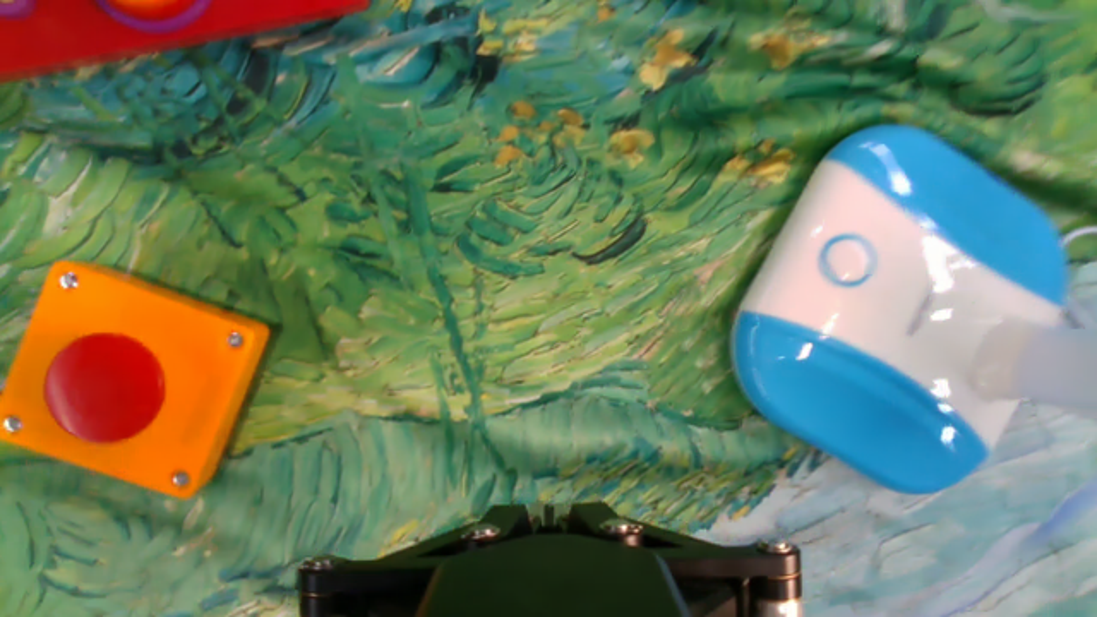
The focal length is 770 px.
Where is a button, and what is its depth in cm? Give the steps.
Position in the image: (105, 376)
Edges: (104, 335), (104, 441)
Size in pixels = 441 - 335 = 106 px
Actual size ≈ 3.8 cm
Distance from the camera = focal length × actual size / size in pixels = 770 × 3.8 / 106 = 27.6 cm
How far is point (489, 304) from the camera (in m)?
0.383
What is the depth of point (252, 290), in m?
0.363
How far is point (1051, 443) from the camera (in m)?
0.441
